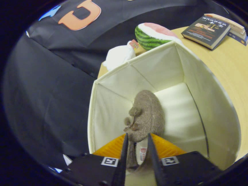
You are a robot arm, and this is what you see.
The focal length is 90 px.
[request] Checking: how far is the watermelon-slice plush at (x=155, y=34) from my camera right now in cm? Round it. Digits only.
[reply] 24
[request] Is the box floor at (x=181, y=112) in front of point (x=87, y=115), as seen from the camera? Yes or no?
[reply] yes
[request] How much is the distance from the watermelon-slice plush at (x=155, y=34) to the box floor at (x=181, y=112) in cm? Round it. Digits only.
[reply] 29
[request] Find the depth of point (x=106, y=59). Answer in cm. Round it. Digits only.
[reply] 40
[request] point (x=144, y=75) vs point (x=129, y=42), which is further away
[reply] point (x=129, y=42)
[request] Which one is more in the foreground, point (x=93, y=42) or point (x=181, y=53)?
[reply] point (x=181, y=53)
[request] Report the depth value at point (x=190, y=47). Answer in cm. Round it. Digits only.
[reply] 27
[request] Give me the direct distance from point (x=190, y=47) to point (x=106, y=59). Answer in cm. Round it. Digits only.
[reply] 38
